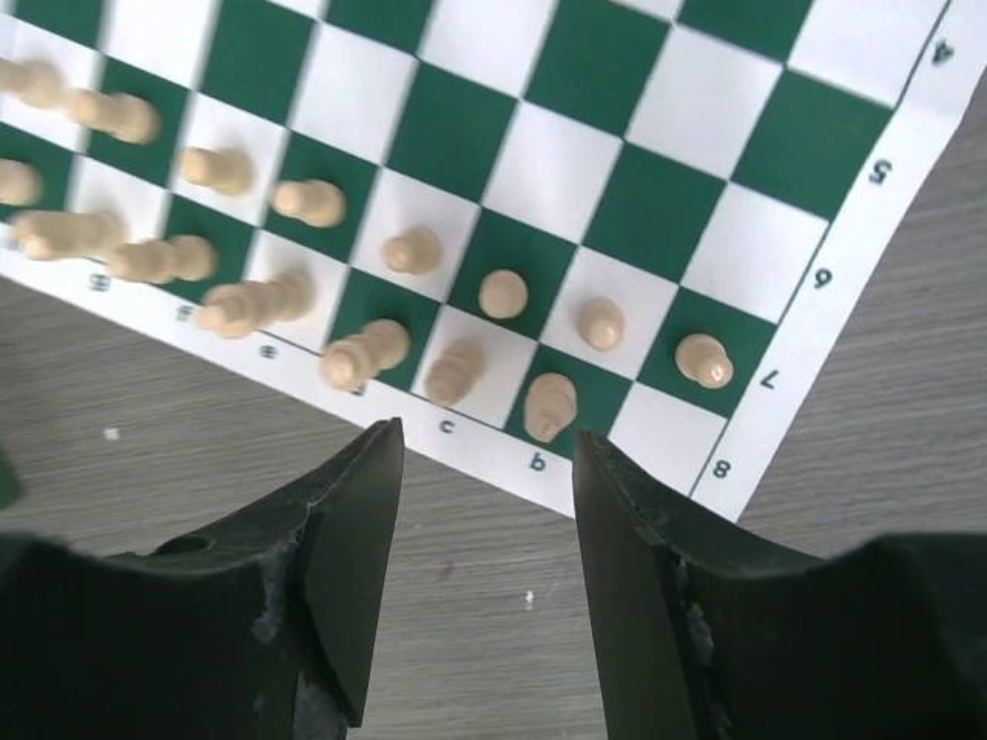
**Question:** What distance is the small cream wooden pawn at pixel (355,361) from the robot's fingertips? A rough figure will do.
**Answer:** 53 mm.

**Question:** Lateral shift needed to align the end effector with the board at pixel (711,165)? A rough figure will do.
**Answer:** Right: 73 mm.

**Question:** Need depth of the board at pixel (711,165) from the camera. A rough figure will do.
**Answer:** 197 mm.

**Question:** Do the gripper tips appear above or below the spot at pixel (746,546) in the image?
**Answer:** Above.

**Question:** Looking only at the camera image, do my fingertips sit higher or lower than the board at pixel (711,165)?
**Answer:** Lower.

